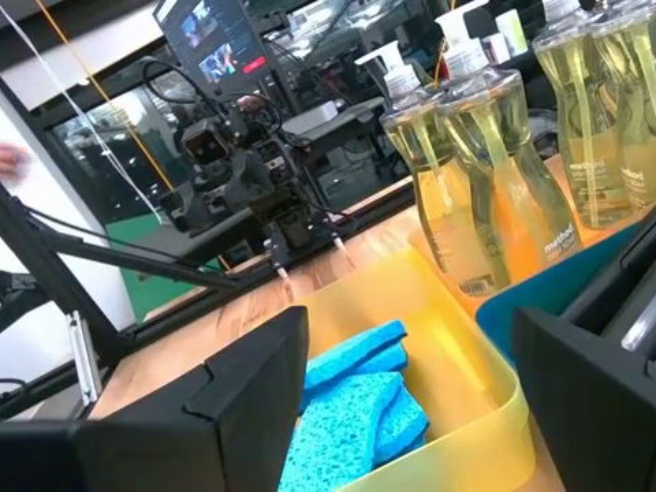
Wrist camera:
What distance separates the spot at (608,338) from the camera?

0.23 m

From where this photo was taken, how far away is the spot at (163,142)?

3.86 m

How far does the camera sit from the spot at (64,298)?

0.73 m

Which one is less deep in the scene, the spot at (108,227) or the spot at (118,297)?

the spot at (118,297)

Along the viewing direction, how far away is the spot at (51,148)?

3.63 m

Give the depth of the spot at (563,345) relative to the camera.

0.08 m

